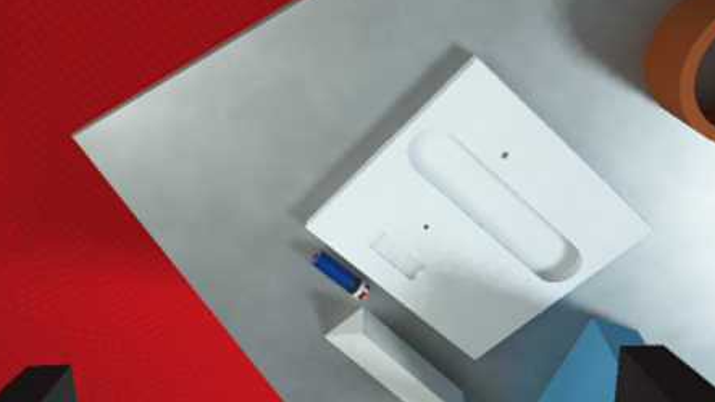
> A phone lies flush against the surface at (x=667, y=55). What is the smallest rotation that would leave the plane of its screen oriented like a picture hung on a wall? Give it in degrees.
about 0°
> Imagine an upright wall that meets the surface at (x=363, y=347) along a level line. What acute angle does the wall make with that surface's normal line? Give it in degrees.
about 34°
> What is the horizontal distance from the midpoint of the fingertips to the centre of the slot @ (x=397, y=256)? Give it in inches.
about 5.9 inches
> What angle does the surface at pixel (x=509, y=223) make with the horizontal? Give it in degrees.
about 0°
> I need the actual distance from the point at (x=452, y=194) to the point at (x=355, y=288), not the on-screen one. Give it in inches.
about 4.2 inches
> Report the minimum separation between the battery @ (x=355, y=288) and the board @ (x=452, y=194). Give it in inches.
about 0.3 inches
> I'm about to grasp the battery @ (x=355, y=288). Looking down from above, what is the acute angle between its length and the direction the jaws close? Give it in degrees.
about 43°
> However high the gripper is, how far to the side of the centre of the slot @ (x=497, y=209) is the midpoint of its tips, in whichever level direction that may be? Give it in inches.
about 5.5 inches
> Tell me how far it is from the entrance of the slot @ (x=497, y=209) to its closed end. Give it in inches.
about 0.4 inches
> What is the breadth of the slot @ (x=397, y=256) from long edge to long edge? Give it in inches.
about 0.7 inches
